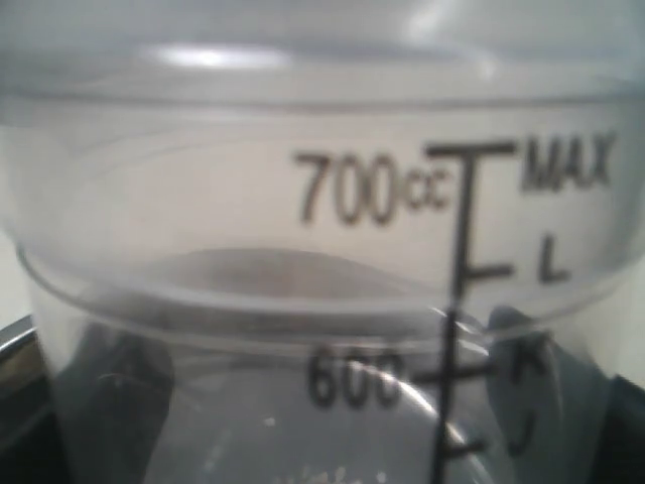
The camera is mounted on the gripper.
| viewer distance to the spot at pixel (641, 266) | 31 cm |
| measured depth of the spot at pixel (643, 300) | 28 cm |
| straight-line distance the spot at pixel (641, 266) to the spot at pixel (643, 300) | 3 cm |
